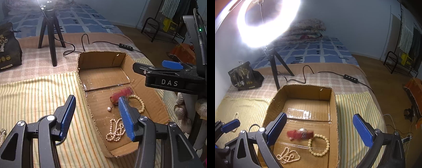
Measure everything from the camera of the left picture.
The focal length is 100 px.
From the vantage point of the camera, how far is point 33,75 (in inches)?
10.12

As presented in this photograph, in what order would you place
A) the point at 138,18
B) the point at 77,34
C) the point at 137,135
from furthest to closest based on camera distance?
the point at 138,18 > the point at 77,34 > the point at 137,135

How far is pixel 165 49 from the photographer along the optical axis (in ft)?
5.281

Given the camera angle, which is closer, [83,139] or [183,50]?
[83,139]

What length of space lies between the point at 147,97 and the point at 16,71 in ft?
1.334

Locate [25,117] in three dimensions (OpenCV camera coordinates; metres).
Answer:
(-0.175, 0.084, 0.184)

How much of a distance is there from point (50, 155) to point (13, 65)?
0.343 metres

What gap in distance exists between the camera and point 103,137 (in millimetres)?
206

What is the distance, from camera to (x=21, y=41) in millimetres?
333

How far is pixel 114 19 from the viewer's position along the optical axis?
1633mm

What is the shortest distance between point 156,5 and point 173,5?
455 millimetres

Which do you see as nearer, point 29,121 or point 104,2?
point 29,121

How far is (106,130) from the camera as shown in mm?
217

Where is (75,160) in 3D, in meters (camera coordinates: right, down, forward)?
(-0.053, 0.158, 0.166)

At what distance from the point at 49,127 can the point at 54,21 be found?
0.318 m

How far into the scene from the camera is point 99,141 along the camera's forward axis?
186mm

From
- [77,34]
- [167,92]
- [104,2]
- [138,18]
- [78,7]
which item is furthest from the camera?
[138,18]

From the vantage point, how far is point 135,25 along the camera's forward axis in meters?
1.870

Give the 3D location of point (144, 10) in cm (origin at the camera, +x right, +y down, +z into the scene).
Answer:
(87.9, -143.4, 162.4)

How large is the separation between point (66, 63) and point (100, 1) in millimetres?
1526

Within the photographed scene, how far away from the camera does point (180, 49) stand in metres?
1.209

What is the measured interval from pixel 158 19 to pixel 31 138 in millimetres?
2594

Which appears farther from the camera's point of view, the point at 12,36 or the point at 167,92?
the point at 167,92
